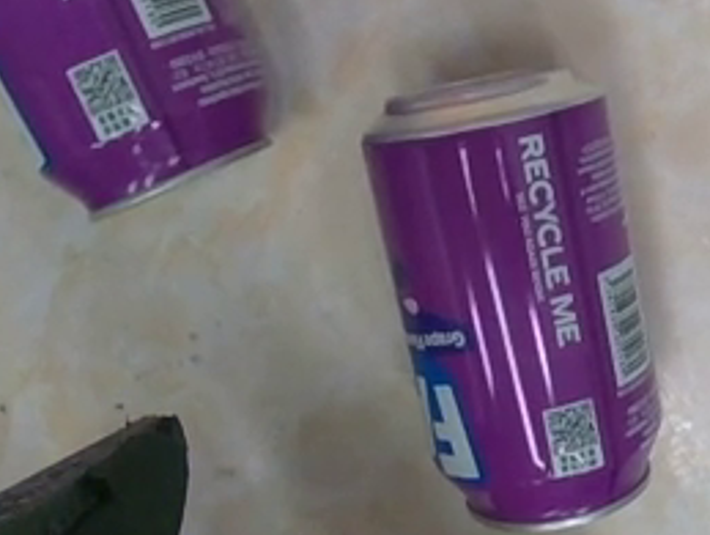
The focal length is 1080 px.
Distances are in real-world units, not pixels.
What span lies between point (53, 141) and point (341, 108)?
0.275 feet

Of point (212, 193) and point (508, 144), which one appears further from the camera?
point (212, 193)

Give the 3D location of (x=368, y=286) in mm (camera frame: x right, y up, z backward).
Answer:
(5, -6, -337)

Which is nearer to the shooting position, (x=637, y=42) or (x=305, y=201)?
(x=637, y=42)

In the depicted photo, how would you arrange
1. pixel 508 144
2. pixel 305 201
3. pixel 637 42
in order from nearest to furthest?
pixel 508 144
pixel 637 42
pixel 305 201

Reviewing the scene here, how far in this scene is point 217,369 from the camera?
359 mm

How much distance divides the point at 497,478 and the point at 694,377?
0.08m

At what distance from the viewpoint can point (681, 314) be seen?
31.1cm

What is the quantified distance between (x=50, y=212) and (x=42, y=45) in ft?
0.31

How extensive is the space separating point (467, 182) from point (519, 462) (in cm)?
7.2

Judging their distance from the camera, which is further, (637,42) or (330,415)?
(330,415)

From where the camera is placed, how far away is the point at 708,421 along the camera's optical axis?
31.7 centimetres

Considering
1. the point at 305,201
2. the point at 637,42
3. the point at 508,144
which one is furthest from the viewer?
the point at 305,201

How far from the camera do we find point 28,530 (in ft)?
0.35

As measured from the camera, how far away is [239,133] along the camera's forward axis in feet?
0.95

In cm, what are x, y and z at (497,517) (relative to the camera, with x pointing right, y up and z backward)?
(3.8, -6.6, -28.0)

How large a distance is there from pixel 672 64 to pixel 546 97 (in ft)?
0.20

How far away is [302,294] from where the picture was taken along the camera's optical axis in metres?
0.34

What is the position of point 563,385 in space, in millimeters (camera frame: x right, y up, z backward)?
(51, -29, -261)

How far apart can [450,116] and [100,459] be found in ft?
0.49

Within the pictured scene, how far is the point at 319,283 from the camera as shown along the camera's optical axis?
13.45 inches

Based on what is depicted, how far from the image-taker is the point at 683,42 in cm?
29.3

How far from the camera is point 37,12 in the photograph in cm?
27.4
